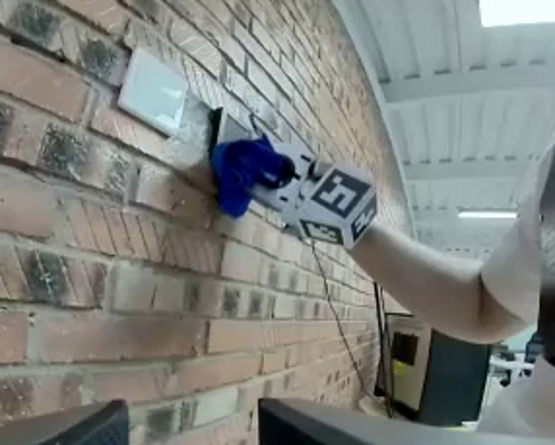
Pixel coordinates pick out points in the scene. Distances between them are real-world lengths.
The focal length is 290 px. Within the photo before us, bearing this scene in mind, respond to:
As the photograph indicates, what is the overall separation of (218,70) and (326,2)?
3.266 ft

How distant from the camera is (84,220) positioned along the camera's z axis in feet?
0.806

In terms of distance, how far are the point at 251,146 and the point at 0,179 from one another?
28.1cm

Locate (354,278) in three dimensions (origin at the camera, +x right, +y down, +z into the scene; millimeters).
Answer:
(316, 222, 1213)

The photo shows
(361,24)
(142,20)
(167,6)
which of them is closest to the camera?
(142,20)

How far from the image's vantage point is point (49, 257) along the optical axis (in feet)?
0.690

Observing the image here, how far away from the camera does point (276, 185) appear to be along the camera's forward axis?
399 mm

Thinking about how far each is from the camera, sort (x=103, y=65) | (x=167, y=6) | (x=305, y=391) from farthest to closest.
(x=305, y=391), (x=167, y=6), (x=103, y=65)

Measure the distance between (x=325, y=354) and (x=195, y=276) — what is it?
689mm

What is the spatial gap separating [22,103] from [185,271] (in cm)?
27.3

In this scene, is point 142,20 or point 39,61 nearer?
point 39,61

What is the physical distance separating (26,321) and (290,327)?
0.567 metres

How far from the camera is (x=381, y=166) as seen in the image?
1.854 metres

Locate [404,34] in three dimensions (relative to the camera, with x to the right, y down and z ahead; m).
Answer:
(0.910, -1.255, 1.882)

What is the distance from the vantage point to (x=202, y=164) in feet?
1.345

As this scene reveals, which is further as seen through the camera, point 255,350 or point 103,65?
point 255,350

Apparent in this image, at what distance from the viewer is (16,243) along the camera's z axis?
184 millimetres

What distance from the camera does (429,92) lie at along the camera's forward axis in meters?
2.207

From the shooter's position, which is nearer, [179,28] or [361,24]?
[179,28]

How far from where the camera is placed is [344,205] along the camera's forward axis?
340mm

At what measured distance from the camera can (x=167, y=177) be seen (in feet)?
1.149

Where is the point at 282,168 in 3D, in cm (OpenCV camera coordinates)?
(0.8, -7.1, 39.4)

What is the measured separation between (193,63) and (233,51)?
13.0 cm
